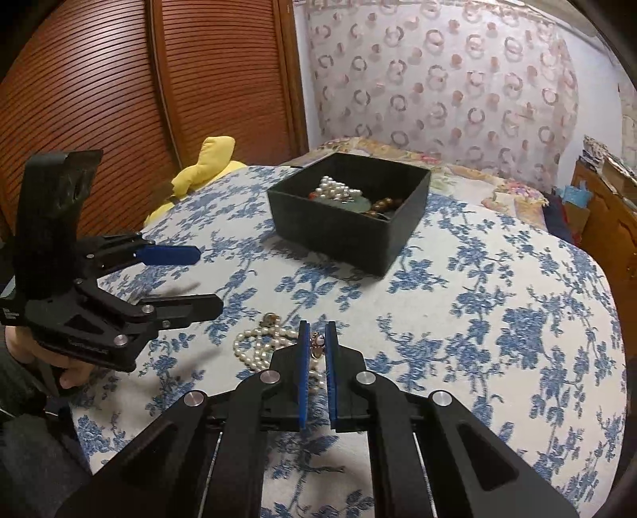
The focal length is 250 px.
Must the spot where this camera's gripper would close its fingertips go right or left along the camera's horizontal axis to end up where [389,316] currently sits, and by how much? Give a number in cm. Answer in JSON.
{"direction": "right", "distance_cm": 5.3}

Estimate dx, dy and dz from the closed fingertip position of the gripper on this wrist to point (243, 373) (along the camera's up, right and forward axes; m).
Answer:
(-0.037, -0.053, 0.026)

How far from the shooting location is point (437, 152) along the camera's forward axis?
1.702 metres

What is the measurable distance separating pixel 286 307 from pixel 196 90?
97.5 centimetres

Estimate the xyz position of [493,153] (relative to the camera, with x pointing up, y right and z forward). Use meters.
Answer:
(0.915, 1.403, 1.415)

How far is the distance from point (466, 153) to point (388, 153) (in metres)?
0.905

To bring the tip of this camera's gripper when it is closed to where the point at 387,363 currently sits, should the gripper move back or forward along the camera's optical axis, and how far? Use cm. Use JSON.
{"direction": "forward", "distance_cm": 2.1}

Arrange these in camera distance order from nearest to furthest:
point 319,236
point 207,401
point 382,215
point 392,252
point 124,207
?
point 207,401 < point 392,252 < point 319,236 < point 382,215 < point 124,207

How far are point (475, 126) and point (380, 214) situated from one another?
1.923 meters

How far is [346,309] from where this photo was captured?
18.7cm

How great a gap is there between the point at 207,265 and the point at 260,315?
9.9 centimetres

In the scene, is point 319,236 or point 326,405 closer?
point 326,405

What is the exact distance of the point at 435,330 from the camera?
16.2 cm

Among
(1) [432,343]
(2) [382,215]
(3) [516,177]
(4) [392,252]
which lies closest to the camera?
(1) [432,343]

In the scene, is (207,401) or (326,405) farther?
(326,405)

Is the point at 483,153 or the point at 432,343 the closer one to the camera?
the point at 432,343

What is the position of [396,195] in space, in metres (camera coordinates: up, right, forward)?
(0.088, 0.094, 0.273)

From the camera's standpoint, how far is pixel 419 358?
0.149m

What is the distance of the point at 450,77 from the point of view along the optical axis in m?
1.220

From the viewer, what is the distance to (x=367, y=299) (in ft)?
0.629

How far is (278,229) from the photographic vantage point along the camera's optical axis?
0.845 feet

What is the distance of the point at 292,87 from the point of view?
3.616ft

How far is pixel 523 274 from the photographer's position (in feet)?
0.603

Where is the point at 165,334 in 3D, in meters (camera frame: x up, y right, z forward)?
(-0.059, -0.136, 0.183)

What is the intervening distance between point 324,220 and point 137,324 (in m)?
0.160

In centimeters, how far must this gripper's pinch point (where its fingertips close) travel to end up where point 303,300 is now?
7.1

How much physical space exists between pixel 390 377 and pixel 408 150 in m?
2.137
